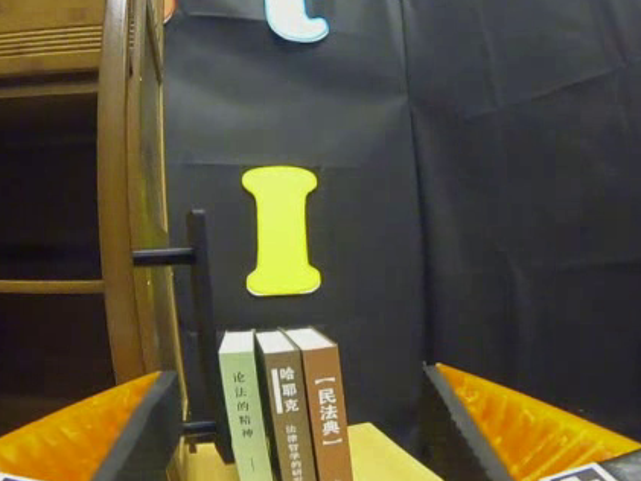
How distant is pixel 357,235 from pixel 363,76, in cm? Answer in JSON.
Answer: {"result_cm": 46.7}
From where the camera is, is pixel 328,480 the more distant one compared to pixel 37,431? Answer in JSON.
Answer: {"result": true}
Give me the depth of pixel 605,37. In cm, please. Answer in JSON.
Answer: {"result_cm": 69.2}
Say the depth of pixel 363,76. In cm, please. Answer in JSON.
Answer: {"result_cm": 119.3}
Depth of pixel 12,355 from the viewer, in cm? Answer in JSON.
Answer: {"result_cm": 70.7}
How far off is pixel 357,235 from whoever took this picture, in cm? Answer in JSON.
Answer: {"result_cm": 116.0}
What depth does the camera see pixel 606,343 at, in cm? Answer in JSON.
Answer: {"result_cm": 74.5}
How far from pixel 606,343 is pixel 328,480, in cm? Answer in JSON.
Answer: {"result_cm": 54.1}
